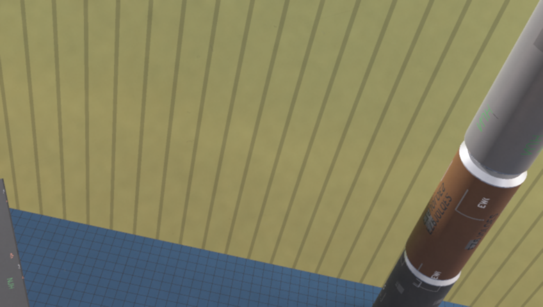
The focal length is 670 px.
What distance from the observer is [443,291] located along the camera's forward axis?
0.595 meters

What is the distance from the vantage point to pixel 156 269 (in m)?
0.694

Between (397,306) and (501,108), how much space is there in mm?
244

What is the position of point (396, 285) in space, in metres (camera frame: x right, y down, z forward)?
(0.115, 0.122, 0.617)

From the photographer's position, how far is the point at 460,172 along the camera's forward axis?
0.504 metres

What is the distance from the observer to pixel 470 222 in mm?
522

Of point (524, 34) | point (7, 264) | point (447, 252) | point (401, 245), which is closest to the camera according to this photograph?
point (7, 264)

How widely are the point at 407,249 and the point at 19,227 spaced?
0.397 m

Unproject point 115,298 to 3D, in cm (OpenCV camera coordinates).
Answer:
(-15.4, 14.3, 66.3)

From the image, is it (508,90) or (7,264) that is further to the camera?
(508,90)

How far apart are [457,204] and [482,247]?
1.634 ft

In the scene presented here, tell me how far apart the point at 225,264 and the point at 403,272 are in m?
0.202

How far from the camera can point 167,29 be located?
0.772 metres

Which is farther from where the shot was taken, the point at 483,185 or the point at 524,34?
the point at 483,185

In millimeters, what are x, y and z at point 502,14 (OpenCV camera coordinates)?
(243, -147, 706)

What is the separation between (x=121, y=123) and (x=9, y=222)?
521 mm

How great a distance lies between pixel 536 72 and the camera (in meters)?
0.429

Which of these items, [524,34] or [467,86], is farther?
[467,86]

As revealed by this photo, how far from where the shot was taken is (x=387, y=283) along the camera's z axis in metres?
0.637

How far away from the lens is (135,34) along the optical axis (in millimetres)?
783

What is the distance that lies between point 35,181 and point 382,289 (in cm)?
58.0

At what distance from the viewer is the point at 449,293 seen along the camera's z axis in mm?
1068

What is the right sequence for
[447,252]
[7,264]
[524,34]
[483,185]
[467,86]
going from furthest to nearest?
[467,86] > [447,252] > [483,185] > [524,34] > [7,264]
